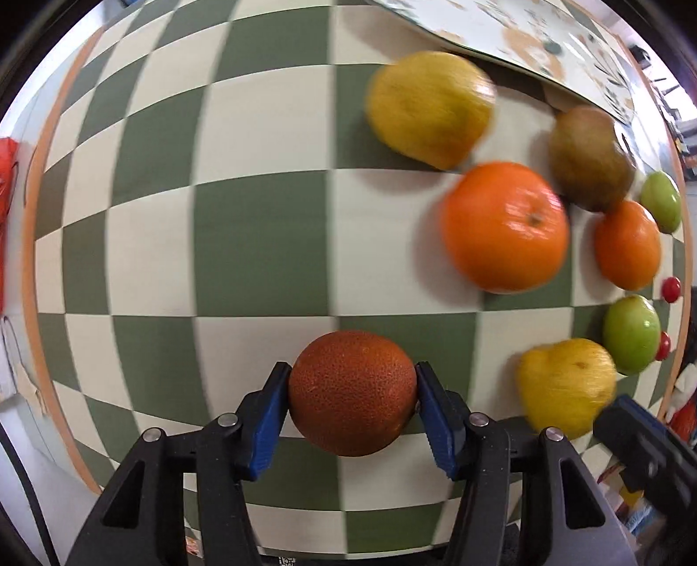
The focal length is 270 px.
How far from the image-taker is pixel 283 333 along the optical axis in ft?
0.487

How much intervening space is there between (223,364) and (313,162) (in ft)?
0.434

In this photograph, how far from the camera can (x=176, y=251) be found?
0.474ft

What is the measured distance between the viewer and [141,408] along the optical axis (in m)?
0.152

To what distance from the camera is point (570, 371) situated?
0.095 metres

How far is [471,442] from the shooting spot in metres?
0.065

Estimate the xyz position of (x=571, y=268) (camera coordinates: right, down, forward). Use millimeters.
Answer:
(162, -13, 148)

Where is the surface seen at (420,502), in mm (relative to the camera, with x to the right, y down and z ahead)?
(59, 179, 161)

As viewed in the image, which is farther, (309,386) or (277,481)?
(277,481)

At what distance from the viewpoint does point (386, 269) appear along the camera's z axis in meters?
0.148

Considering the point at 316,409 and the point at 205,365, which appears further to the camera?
the point at 205,365

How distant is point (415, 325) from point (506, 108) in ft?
0.552

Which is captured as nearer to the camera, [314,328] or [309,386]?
[309,386]

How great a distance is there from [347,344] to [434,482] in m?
0.159

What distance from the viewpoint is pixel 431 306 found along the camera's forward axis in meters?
0.149

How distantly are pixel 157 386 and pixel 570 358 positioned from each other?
261 millimetres

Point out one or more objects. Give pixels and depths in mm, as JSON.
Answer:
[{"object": "table", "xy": [260, 244], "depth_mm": 146}, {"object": "dark red-orange fruit", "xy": [353, 393], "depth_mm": 86}]

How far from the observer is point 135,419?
0.154m
